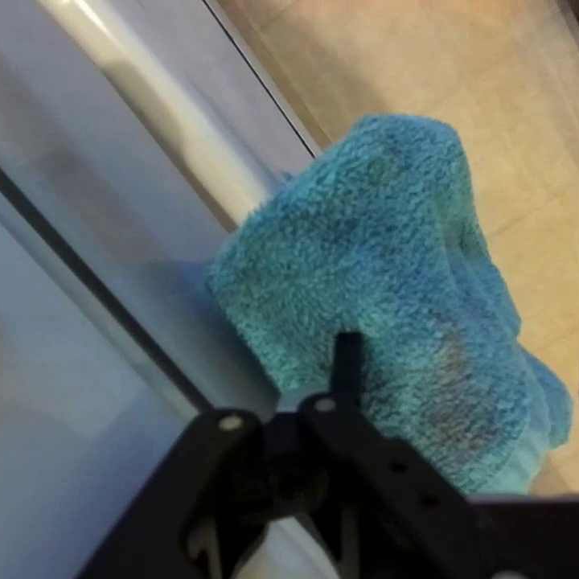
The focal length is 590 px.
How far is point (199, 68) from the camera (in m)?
0.39
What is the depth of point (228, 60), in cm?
52.4
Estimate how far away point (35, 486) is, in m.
0.10
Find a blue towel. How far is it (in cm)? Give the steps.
Position in the image: (358, 256)
Endpoints: (303, 171), (528, 486)
Size in pixels = sqrt((528 - 303)**2 + (486 - 171)**2) = 387 px
True size ~ 11.2 cm
Depth = focal length * true size / size in pixels = 590 * 11.2 / 387 = 17.1 cm
